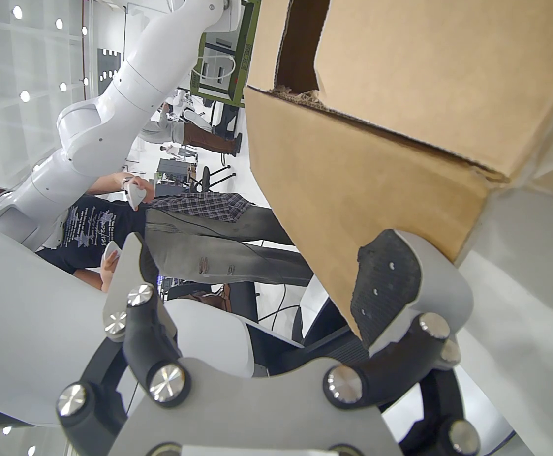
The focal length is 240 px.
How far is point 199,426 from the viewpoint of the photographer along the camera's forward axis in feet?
0.161

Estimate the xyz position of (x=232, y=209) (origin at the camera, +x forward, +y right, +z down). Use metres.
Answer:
(1.008, -0.195, -0.075)

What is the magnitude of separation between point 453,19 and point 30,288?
0.510 meters

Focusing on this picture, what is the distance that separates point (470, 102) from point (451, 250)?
0.149ft

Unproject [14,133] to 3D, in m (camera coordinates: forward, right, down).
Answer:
(3.738, -4.851, -1.742)

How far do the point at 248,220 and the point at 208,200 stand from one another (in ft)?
0.627

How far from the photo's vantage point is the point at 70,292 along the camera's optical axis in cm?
35.8

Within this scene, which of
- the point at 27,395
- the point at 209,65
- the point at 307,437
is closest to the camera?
the point at 307,437

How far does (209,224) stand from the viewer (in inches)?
38.05

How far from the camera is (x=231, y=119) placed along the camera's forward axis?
127.23 inches

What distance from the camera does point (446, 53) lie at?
0.066 meters

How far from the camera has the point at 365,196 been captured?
0.360 ft

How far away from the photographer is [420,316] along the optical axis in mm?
70

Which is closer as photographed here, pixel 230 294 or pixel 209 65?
pixel 230 294

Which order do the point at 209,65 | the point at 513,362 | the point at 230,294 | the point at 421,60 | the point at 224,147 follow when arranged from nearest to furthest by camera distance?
1. the point at 421,60
2. the point at 513,362
3. the point at 230,294
4. the point at 209,65
5. the point at 224,147

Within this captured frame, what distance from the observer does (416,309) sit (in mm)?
71

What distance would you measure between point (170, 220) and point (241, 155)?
2.387 meters

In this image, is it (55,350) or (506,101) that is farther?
(55,350)

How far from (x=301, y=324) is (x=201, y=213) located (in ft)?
1.907

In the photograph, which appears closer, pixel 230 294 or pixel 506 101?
pixel 506 101

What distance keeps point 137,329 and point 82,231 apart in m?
0.950

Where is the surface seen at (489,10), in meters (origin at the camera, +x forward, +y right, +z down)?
(0.055, 0.058, -0.059)

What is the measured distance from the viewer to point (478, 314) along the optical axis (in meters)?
0.197
